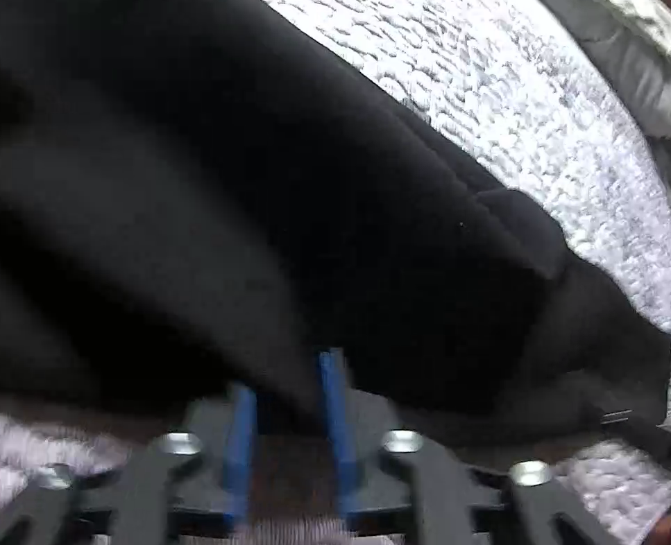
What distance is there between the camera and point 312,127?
0.134 meters

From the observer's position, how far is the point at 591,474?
28.0cm

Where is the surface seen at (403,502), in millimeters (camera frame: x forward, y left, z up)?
(67, -13, -41)

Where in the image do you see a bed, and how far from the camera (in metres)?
(461, 9), 0.393 metres

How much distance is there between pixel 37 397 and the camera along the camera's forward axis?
0.328ft

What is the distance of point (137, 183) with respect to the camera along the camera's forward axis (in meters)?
0.119

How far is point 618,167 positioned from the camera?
54.3cm

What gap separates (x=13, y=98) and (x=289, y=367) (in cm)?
12.7

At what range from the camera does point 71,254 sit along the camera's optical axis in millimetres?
103

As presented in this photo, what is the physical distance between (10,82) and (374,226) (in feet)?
0.440

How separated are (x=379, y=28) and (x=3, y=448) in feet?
1.050

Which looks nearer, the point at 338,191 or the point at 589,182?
the point at 338,191

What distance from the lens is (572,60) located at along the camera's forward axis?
2.089 ft

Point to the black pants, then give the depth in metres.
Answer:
(123,141), 0.119 metres

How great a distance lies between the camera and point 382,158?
0.464 feet

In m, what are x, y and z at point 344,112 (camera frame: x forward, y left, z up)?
(0.137, -0.004, 0.054)

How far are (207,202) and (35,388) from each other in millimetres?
81

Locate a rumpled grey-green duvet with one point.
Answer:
(636,57)

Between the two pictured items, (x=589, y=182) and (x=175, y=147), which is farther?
(x=589, y=182)

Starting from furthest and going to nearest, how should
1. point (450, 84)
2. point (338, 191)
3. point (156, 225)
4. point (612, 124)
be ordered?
point (612, 124), point (450, 84), point (338, 191), point (156, 225)
